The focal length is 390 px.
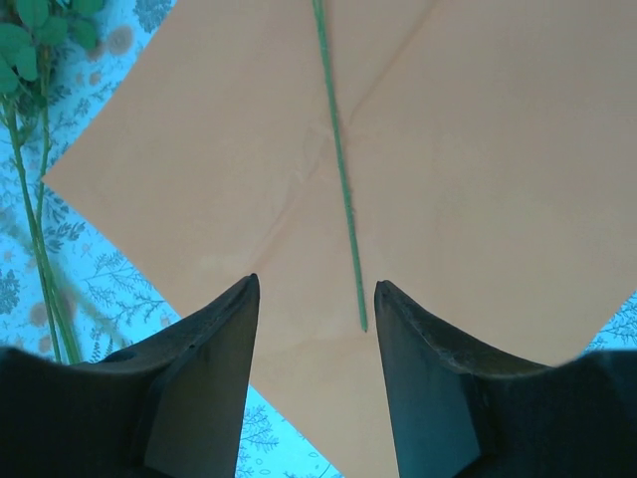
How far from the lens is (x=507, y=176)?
1.131 feet

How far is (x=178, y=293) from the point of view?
0.435 meters

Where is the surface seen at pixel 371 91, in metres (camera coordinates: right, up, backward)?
(0.051, 0.145, -0.387)

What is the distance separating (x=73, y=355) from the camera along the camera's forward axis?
471 millimetres

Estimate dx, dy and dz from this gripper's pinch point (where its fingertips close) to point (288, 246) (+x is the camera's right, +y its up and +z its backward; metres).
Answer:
(-0.031, 0.010, -0.252)

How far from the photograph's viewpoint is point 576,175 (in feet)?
1.079

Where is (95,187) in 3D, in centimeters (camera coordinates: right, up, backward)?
(-28.0, 6.2, -48.2)

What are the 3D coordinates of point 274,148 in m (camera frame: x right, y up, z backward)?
(-0.049, 0.094, -0.414)

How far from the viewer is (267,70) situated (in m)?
0.424

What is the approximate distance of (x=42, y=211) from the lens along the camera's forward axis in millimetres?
508

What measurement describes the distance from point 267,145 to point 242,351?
12.88 inches

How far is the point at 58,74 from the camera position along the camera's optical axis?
0.518 metres

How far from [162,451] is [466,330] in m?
0.323

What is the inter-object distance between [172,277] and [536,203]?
14.78 inches

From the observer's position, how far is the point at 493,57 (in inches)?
14.01

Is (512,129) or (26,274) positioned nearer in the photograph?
(512,129)

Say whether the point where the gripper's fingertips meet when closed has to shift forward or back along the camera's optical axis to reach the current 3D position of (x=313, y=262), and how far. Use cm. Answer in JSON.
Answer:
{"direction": "forward", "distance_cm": 24.3}

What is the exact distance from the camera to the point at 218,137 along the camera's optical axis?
43.5 centimetres

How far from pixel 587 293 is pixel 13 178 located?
68.4 centimetres

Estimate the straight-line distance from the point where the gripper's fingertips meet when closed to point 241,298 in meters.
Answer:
0.037

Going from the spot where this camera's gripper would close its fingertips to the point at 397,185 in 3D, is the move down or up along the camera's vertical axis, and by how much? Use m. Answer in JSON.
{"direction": "up", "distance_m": 0.068}

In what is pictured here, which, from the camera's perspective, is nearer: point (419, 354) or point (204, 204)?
point (419, 354)

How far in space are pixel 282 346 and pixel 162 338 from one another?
0.318 metres

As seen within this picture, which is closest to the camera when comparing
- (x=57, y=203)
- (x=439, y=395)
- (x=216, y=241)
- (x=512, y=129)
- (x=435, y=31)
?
(x=439, y=395)

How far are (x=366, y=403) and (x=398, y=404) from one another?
28.1 cm

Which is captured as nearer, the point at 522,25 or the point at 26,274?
the point at 522,25

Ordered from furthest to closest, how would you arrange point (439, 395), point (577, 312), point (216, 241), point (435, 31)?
point (216, 241)
point (435, 31)
point (577, 312)
point (439, 395)
